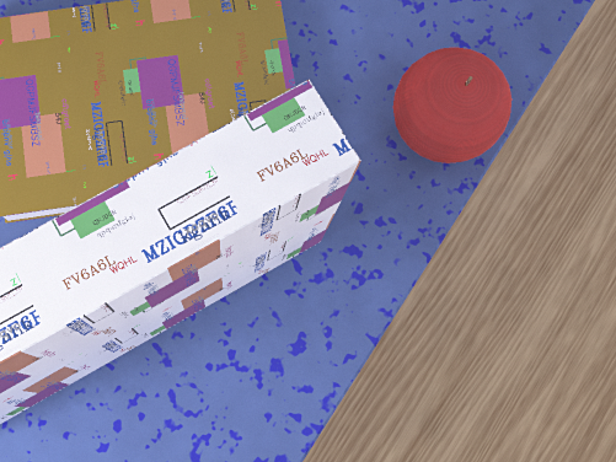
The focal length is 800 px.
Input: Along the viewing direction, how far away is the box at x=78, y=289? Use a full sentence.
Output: From where the picture was taken, the box at x=78, y=289 is about 390 mm away.
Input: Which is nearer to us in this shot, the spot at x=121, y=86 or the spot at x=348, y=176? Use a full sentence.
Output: Of the spot at x=121, y=86 and the spot at x=348, y=176, the lower depth value goes to the spot at x=348, y=176.
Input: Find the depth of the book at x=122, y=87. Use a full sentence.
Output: The distance from the camera to the book at x=122, y=87 is 597 mm.
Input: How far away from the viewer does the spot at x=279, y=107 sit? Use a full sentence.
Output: From the lens, the spot at x=279, y=107 is about 422 mm away.
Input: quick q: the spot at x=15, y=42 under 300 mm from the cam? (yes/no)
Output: no
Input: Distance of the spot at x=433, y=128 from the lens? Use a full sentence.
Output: The spot at x=433, y=128 has a depth from the camera of 566 mm.
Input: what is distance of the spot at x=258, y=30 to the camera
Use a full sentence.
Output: The range from the camera to the spot at x=258, y=30 is 618 mm.
